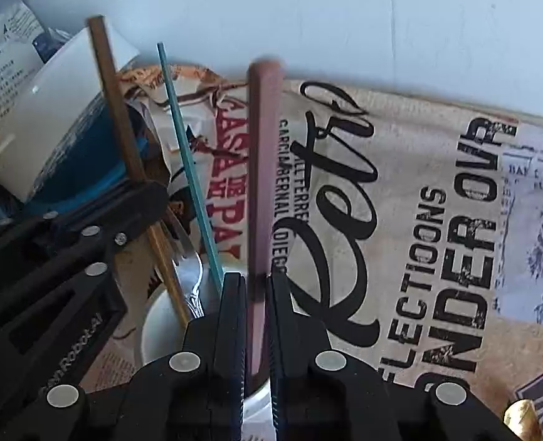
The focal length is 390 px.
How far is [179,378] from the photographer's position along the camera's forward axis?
0.073m

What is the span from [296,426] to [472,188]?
29.5 cm

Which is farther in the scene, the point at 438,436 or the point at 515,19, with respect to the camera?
the point at 515,19

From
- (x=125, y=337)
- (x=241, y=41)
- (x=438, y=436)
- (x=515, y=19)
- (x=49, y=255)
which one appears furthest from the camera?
(x=241, y=41)

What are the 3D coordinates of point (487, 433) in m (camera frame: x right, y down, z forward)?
(0.042, 0.041, 0.057)

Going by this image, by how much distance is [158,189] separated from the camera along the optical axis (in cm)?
16.7

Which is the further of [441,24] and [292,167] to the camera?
[292,167]

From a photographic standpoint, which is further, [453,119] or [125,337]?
[125,337]

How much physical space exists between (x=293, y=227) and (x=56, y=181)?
0.746 ft

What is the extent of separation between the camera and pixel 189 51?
1.169 ft

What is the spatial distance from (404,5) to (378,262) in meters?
0.197

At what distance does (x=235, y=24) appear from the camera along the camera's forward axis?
1.026ft

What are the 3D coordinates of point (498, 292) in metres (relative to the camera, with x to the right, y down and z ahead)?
(0.171, 0.057, 0.252)

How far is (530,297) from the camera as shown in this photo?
0.243 m

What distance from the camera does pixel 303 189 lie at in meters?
0.338

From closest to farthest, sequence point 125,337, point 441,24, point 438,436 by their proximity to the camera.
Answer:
1. point 438,436
2. point 441,24
3. point 125,337

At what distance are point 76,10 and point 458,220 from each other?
440mm

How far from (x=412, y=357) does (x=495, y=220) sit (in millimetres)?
132

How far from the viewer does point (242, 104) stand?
0.373 meters

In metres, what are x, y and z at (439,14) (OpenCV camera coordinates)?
(0.128, -0.149, 0.238)

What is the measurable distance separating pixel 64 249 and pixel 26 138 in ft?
0.541

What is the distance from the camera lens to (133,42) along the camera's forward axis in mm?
365

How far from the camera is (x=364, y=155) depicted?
34.4cm
